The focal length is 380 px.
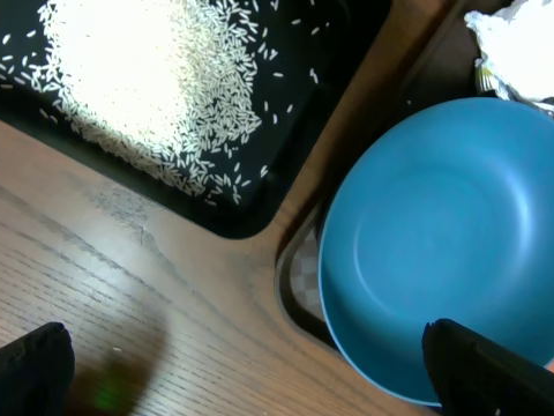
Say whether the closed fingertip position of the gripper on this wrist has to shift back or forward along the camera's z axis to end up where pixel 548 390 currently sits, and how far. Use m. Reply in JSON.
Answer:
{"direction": "back", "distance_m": 0.032}

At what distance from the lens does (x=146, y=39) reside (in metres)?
0.233

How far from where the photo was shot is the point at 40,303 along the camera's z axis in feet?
0.799

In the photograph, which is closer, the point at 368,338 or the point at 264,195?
the point at 264,195

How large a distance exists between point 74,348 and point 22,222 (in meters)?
0.095

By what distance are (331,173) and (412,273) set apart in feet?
0.329

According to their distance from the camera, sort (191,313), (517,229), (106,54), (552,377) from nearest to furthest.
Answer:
(552,377) < (106,54) < (191,313) < (517,229)

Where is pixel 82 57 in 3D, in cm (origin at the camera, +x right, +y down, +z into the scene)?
(-12.3, -9.5, 22.6)

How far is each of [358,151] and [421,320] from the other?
5.57 inches

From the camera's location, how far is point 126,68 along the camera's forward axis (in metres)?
0.233

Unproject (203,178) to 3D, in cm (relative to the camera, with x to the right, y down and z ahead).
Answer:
(-5.0, -2.0, 25.2)

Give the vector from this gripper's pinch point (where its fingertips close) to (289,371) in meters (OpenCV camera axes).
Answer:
(0.018, 0.091, 0.193)

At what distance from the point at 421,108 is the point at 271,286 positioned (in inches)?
6.60

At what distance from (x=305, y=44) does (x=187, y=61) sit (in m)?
0.080

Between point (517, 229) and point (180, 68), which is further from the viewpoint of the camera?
point (517, 229)

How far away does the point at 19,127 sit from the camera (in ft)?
0.702

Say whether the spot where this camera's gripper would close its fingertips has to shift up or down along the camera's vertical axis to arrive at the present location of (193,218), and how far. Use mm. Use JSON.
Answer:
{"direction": "up", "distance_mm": 27}

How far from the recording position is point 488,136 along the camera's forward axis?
276 mm

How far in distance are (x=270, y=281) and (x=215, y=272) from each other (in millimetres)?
41

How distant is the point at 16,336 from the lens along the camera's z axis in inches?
9.57

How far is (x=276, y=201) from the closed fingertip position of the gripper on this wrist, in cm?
15.9

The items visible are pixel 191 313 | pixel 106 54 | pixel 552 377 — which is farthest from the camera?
pixel 191 313

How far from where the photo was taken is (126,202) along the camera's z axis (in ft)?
0.807

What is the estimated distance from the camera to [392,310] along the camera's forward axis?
295 millimetres

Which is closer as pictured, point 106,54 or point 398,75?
point 106,54

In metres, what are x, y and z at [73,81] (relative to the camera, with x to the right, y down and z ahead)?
(-0.130, -0.080, 0.227)

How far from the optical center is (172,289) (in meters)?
0.261
